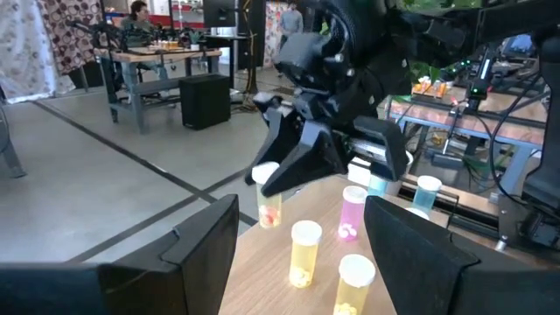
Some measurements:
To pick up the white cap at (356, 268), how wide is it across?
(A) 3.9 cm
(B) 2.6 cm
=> (B) 2.6 cm
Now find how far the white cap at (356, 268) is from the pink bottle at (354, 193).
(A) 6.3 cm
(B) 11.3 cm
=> (B) 11.3 cm
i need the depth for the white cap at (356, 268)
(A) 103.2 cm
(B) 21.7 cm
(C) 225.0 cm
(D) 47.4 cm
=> (B) 21.7 cm
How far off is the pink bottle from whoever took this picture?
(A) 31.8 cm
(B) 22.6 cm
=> (A) 31.8 cm
